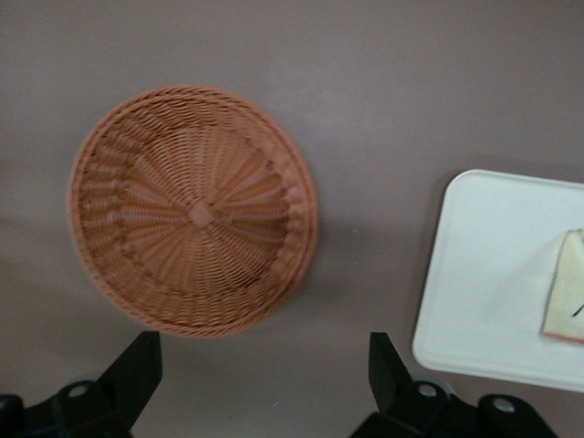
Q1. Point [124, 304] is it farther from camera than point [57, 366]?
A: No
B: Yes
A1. A: No

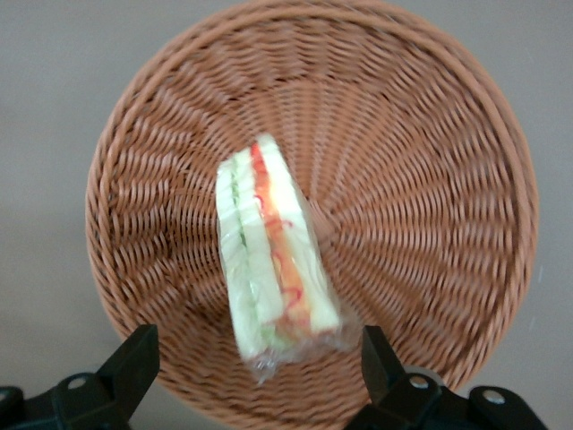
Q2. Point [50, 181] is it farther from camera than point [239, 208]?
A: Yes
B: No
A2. A: Yes

